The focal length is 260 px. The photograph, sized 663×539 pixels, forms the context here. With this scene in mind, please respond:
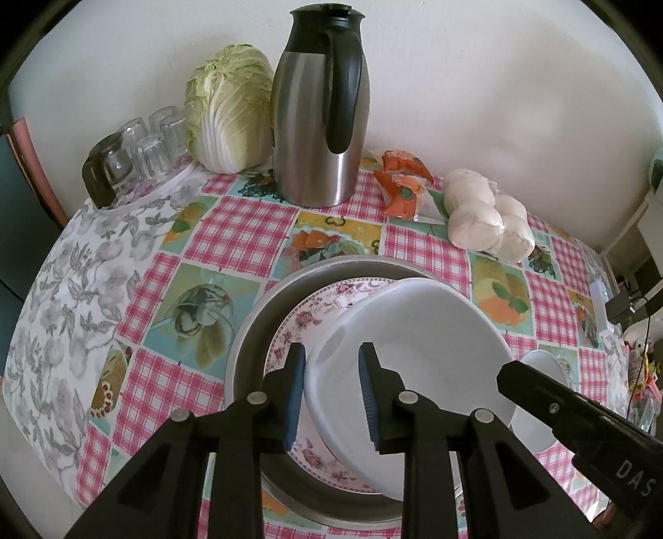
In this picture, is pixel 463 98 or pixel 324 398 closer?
pixel 324 398

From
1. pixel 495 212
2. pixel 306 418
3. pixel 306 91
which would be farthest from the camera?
pixel 495 212

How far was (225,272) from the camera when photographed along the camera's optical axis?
0.281m

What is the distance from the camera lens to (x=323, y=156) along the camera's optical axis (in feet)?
0.927

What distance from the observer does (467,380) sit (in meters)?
0.136

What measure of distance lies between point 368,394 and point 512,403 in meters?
0.090

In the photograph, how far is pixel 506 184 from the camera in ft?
1.366

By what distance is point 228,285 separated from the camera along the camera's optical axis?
0.895ft

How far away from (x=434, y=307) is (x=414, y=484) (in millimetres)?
112

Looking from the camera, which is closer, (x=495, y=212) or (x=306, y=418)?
(x=306, y=418)

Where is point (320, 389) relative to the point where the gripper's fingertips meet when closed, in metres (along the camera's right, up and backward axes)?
(-0.005, -0.013, 0.020)

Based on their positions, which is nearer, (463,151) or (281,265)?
(281,265)

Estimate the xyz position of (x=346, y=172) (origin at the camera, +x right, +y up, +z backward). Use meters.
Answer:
(0.021, 0.150, -0.315)

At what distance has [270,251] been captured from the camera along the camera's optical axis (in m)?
0.298

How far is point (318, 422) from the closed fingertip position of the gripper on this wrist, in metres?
0.041

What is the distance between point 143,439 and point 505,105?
70.9 centimetres

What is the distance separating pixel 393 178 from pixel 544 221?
394 millimetres

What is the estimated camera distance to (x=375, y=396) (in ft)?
0.267

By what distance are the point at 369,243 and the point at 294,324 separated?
16.3 centimetres

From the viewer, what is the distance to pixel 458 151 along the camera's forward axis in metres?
0.401

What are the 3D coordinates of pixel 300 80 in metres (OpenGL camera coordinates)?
(-0.032, 0.218, -0.205)

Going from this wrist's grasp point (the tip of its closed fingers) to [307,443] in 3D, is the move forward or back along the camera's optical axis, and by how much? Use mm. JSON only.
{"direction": "forward", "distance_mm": 31}

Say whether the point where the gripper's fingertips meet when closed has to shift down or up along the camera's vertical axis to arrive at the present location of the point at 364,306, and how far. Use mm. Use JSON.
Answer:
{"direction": "up", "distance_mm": 24}

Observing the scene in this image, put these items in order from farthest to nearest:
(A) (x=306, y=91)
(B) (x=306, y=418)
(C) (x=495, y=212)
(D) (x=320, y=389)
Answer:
(C) (x=495, y=212) → (A) (x=306, y=91) → (B) (x=306, y=418) → (D) (x=320, y=389)

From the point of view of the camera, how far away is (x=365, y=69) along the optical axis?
0.212 metres

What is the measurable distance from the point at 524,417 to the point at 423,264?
23.0 centimetres

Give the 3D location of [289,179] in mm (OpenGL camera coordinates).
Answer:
(-56, 142, -319)
